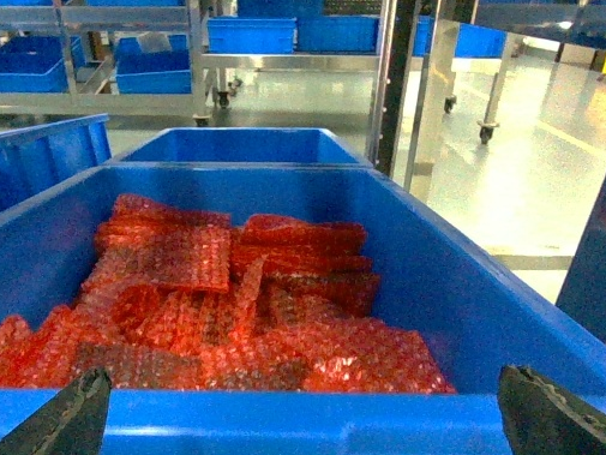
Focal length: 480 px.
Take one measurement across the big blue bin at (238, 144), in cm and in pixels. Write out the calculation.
True span ≈ 35.3 cm
Opposite edges: (144, 143), (350, 147)
Apparent span = √((350 − 144)² + (147 − 143)²) = 206 px
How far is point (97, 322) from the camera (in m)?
0.370
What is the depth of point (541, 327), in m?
0.221
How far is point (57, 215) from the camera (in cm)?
45.3
